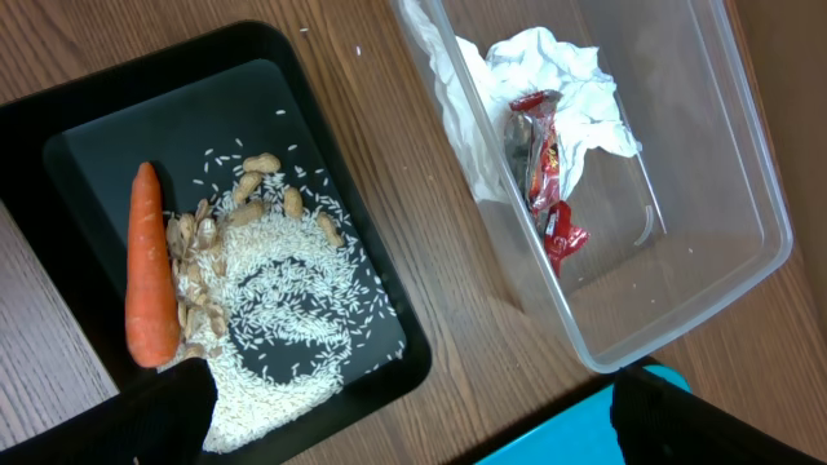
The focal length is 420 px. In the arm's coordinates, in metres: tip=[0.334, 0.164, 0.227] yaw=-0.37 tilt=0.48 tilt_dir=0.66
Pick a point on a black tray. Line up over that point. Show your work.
Black tray: pixel (91, 155)
Where the gripper would land: (336, 264)
Error right in the picture ~ -0.162 m
Error up in the picture ~ 0.077 m
Picture right, in the arm's axes = (cos(yaw), sin(yaw)) = (cos(-0.37), sin(-0.37)) = (0.932, -0.362)
Picture up, in the arm's axes = (-sin(yaw), cos(yaw)) = (0.362, 0.932)
Move = error right * picture right + error up * picture up = -0.162 * (0.932, -0.362) + 0.077 * (0.362, 0.932) = (-0.123, 0.130) m
New position = tip + move = (0.334, 0.164) + (-0.123, 0.130) = (0.211, 0.294) m
Length of the move = sqrt((-0.123)**2 + 0.130**2) = 0.179 m
Lined up already (within 0.02 m)? 0.179 >= 0.02, so no
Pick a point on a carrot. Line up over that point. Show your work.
Carrot: pixel (150, 264)
Where the gripper would land: (336, 264)
Error right in the picture ~ -0.120 m
Error up in the picture ~ 0.006 m
Picture right, in the arm's axes = (cos(yaw), sin(yaw)) = (cos(-0.37), sin(-0.37)) = (0.932, -0.362)
Picture up, in the arm's axes = (-sin(yaw), cos(yaw)) = (0.362, 0.932)
Move = error right * picture right + error up * picture up = -0.120 * (0.932, -0.362) + 0.006 * (0.362, 0.932) = (-0.110, 0.049) m
New position = tip + move = (0.334, 0.164) + (-0.110, 0.049) = (0.224, 0.213) m
Length of the move = sqrt((-0.110)**2 + 0.049**2) = 0.120 m
Lined up already (within 0.02 m)? 0.120 >= 0.02, so no
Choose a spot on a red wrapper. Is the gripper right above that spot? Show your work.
Red wrapper: pixel (549, 169)
Where the gripper would land: (336, 264)
Error right in the picture ~ 0.146 m
Error up in the picture ~ 0.071 m
Picture right, in the arm's axes = (cos(yaw), sin(yaw)) = (cos(-0.37), sin(-0.37)) = (0.932, -0.362)
Picture up, in the arm's axes = (-sin(yaw), cos(yaw)) = (0.362, 0.932)
Move = error right * picture right + error up * picture up = 0.146 * (0.932, -0.362) + 0.071 * (0.362, 0.932) = (0.162, 0.013) m
New position = tip + move = (0.334, 0.164) + (0.162, 0.013) = (0.496, 0.177) m
Length of the move = sqrt(0.162**2 + 0.013**2) = 0.163 m
Lined up (within 0.02 m)? 0.163 >= 0.02, so no
